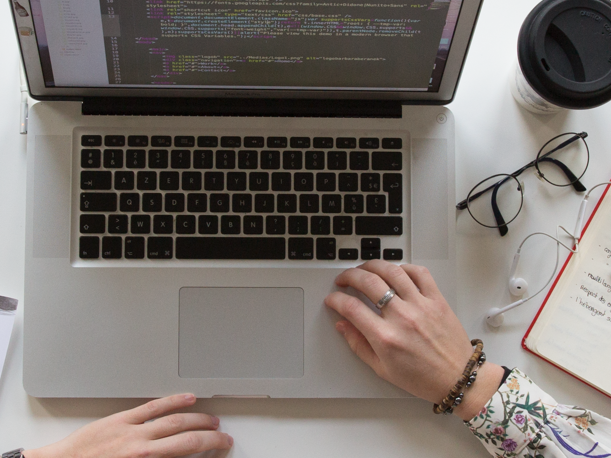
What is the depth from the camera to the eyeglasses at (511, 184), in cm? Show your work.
Edge pixels: (459, 210), (587, 133)
Real size across the line of sight: about 16.9 cm
Size in pixels = sqrt((587 - 459)^2 + (210 - 133)^2) = 149 px
Focal length: about 820 px
Distance = focal length * real size / size in pixels = 820 * 16.9 / 149 = 93.0 cm
